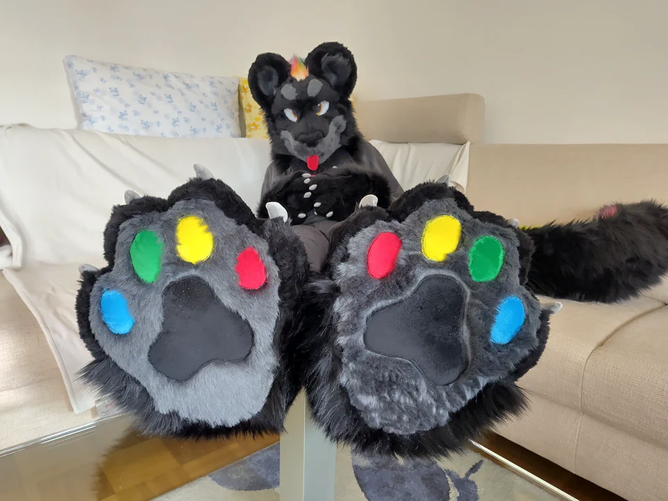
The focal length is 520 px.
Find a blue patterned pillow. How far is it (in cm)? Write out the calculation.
Pixel: (153, 100)
Endpoints: (72, 88), (238, 113)
Size in the image = sqrt((238 - 72)**2 + (113 - 88)**2) = 168 px
Physical size ~ 60.5 cm
Distance from the camera = focal length * physical size / size in the image = 520 * 60.5 / 168 = 187.3 cm
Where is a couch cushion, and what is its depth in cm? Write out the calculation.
Pixel: (578, 346)
Endpoints: (535, 392), (641, 297)
Size in the image = sqrt((641 - 535)**2 + (392 - 297)**2) = 142 px
Physical size ~ 32.9 cm
Distance from the camera = focal length * physical size / size in the image = 520 * 32.9 / 142 = 120.5 cm
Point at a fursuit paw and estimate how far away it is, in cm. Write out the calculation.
Pixel: (421, 325)
Endpoints: (383, 453), (460, 194)
Size in the image = sqrt((460 - 383)**2 + (453 - 194)**2) = 270 px
Physical size ~ 36.7 cm
Distance from the camera = focal length * physical size / size in the image = 520 * 36.7 / 270 = 70.7 cm
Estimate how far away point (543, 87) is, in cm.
180.5
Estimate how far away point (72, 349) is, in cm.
114.6
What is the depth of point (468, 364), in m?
0.71
